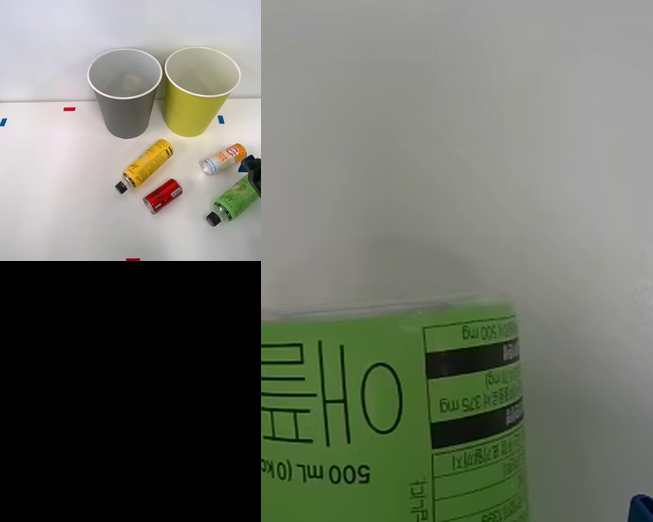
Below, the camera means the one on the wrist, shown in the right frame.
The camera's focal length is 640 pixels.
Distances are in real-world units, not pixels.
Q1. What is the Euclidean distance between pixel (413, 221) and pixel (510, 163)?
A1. around 0.030 metres

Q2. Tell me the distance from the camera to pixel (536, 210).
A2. around 0.172 metres

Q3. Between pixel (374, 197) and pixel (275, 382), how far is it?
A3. around 0.076 metres

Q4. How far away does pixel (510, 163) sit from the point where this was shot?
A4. around 0.174 metres

